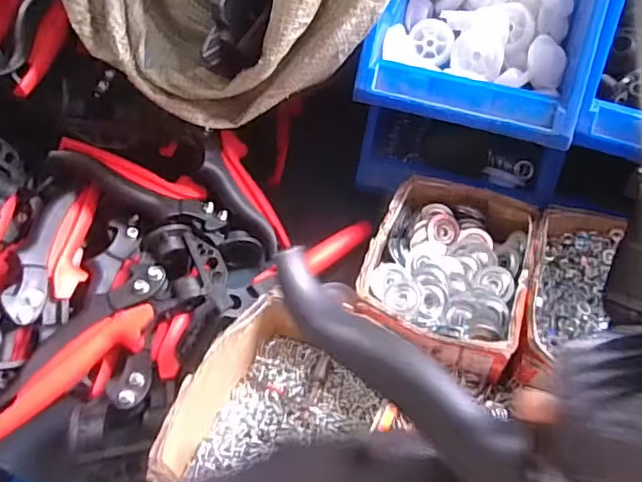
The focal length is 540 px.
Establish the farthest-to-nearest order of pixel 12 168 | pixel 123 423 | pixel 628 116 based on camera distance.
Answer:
pixel 12 168 → pixel 123 423 → pixel 628 116

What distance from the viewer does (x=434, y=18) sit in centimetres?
54.2

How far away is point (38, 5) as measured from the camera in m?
0.507

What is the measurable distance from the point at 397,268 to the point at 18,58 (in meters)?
0.381

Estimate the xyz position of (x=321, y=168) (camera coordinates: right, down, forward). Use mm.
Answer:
(3, -90, 652)

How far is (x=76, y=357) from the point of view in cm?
47.2

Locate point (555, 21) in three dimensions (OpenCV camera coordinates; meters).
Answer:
(0.232, -0.217, 0.485)

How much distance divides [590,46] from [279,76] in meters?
0.260

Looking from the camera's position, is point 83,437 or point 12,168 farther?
point 12,168

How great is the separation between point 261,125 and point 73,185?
0.211 m

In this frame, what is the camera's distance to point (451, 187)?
51.6 cm

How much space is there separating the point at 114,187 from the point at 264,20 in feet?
0.742

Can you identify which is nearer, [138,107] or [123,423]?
[123,423]

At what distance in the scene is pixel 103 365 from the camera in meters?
0.496

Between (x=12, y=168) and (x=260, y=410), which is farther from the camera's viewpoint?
(x=12, y=168)

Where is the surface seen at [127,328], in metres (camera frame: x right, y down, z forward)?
(-0.156, 0.067, 0.482)

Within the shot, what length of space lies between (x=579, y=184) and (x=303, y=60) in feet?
1.064

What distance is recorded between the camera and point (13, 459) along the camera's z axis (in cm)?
47.6

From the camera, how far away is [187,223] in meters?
0.534

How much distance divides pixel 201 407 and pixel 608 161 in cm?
44.4

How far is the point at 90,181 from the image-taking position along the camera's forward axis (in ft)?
1.807

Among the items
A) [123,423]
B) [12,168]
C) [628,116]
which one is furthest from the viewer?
[12,168]

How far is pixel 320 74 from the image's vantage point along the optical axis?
45.7cm
